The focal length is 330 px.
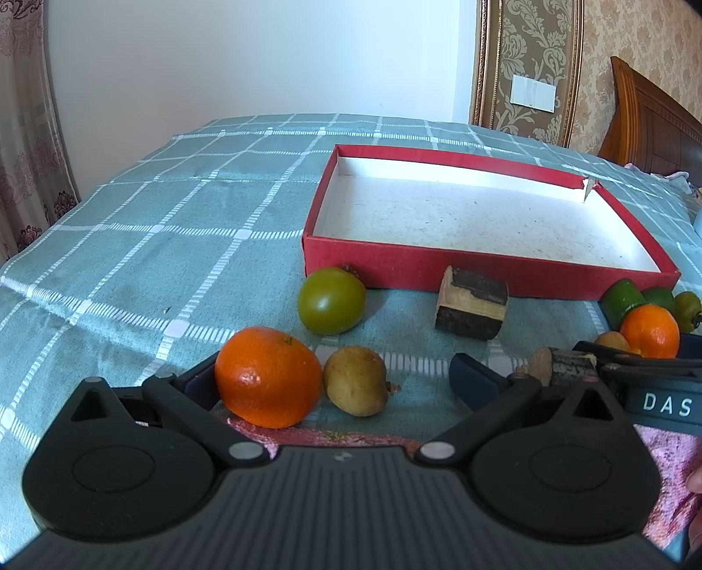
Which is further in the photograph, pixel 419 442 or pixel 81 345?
pixel 81 345

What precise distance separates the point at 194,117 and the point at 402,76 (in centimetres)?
56.7

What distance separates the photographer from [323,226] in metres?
0.25

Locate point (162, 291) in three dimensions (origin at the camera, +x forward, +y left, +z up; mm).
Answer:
(196, 120, -9)

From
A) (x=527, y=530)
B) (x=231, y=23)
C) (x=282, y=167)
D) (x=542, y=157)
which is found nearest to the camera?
(x=527, y=530)

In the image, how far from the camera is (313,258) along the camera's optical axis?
18.5 centimetres

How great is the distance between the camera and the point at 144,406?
0.266 feet

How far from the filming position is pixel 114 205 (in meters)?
0.31

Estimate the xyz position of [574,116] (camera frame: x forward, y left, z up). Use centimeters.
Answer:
(76.5, -75.1, 52.2)

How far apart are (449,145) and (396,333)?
39.5cm

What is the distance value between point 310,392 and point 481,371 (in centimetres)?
6.6

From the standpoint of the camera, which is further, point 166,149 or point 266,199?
point 166,149

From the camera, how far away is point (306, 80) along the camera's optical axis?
0.73 meters

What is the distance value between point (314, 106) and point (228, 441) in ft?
2.85

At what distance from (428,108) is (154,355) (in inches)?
35.72

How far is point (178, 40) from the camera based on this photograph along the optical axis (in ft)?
1.96

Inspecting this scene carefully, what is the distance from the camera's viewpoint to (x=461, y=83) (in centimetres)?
74.3

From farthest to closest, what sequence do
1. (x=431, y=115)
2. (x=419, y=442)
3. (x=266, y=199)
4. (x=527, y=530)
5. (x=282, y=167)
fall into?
(x=431, y=115), (x=282, y=167), (x=266, y=199), (x=419, y=442), (x=527, y=530)

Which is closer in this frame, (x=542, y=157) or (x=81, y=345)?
(x=81, y=345)

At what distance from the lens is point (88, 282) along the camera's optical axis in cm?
19.9

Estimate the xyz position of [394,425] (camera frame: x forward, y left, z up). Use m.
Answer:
(0.130, -0.022, -0.063)

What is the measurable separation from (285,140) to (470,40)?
0.62 meters

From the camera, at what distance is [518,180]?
316mm
